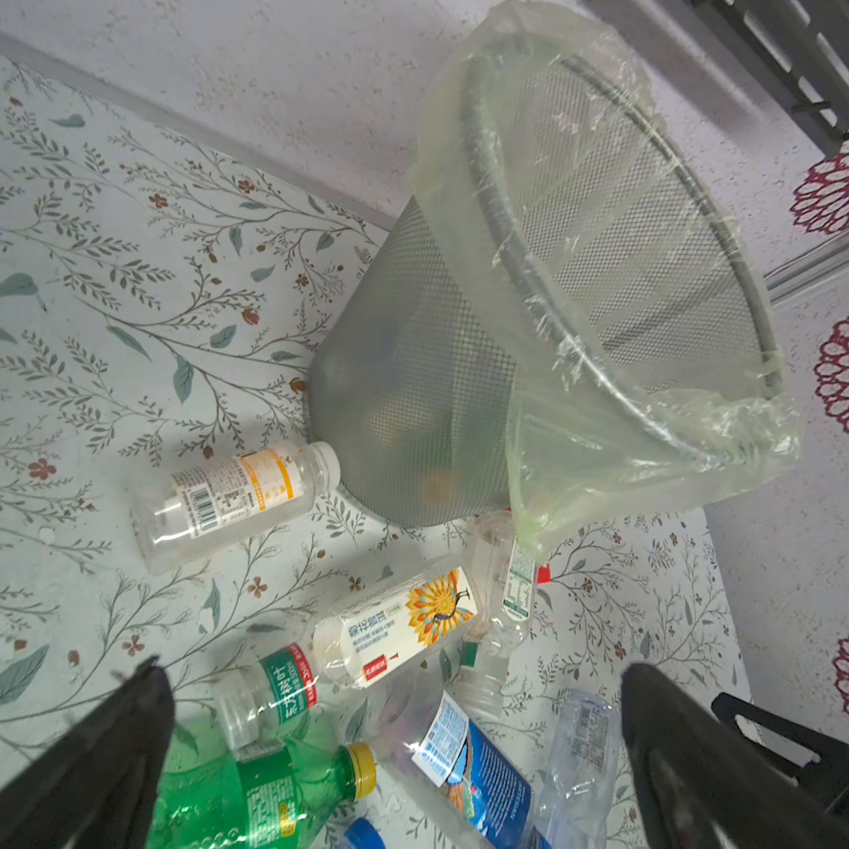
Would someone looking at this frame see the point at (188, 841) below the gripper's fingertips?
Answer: yes
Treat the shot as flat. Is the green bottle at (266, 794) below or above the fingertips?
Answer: below
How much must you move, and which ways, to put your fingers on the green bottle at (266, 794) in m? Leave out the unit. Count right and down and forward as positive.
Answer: [-0.077, 0.216, 0.096]
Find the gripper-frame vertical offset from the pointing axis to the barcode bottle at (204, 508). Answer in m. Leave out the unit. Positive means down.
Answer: 0.101
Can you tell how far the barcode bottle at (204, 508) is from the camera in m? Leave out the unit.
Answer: 0.313
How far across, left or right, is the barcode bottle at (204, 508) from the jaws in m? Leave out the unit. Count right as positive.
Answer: -0.127
